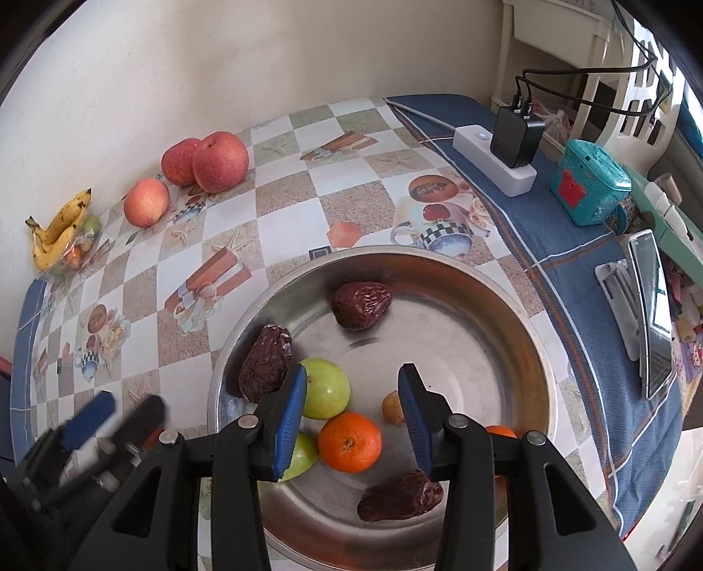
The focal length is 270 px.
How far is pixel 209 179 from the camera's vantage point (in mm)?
258

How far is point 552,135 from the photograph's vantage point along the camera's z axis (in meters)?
0.292

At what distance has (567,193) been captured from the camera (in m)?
0.215

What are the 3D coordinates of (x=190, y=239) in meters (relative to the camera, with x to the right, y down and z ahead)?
(-0.175, -0.069, 0.251)

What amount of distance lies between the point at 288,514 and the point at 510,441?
0.146 m

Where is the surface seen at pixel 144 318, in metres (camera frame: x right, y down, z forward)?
(-0.215, 0.017, 0.220)

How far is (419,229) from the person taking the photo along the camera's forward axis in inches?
8.81

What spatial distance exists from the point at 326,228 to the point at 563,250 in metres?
0.235

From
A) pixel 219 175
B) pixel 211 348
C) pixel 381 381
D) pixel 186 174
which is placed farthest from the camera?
pixel 186 174

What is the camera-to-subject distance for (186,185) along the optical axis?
308 mm

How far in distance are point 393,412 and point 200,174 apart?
31.2 centimetres

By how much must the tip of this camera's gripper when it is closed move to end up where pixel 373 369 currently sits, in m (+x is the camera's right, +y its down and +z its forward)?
(0.015, 0.010, 0.054)

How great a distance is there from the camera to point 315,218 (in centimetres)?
23.8

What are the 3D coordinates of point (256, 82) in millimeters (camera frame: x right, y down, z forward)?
(-144, -336, 291)

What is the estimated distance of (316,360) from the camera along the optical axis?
0.485 ft

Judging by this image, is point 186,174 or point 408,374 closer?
point 408,374

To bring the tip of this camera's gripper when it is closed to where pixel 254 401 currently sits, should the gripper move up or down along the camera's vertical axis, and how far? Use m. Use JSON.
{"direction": "down", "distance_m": 0.025}

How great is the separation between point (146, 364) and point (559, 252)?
413mm

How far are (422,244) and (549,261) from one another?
0.122 m

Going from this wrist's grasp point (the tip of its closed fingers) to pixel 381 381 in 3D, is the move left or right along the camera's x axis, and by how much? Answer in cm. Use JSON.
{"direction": "right", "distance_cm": 2.0}

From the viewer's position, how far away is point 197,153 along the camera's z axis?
24.6 centimetres

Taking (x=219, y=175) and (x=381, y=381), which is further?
(x=219, y=175)

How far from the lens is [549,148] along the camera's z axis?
0.298 m

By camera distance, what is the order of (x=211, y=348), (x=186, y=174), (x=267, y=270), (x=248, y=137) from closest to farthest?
(x=211, y=348) < (x=267, y=270) < (x=186, y=174) < (x=248, y=137)

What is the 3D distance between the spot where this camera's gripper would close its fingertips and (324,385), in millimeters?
18

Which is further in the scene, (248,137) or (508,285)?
(248,137)

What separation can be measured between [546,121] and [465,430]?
520mm
